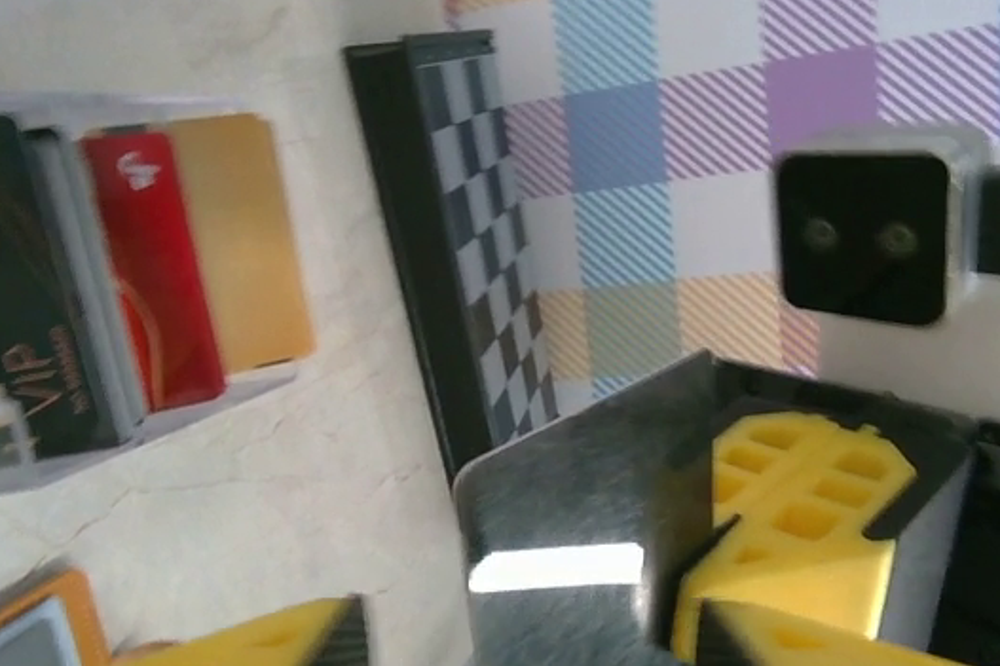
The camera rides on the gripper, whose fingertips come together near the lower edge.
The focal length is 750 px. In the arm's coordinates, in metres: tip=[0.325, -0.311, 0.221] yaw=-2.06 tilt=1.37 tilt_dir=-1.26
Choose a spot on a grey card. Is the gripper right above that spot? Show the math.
Grey card: pixel (86, 289)
Spot straight below the gripper: (491, 638)
Gap right in the image ~ 0.049 m (measured in the arm's xy plane; from this camera angle, the point appears left of the landing spot)
Gap up in the image ~ 0.087 m
Image right, in the arm's axes = (cos(yaw), sin(yaw)) = (cos(-2.06), sin(-2.06)) = (-0.470, -0.883)
Image up, in the arm's axes = (-sin(yaw), cos(yaw)) = (0.883, -0.470)
Move = gap right * image right + gap up * image up = 0.049 * (-0.470, -0.883) + 0.087 * (0.883, -0.470) = (0.054, -0.084) m
New position = tip + move = (0.325, -0.311) + (0.054, -0.084) = (0.379, -0.395) m
Distance to move = sqrt(0.054**2 + (-0.084)**2) = 0.100 m
Lined up (within 0.02 m)? 0.100 >= 0.02, so no
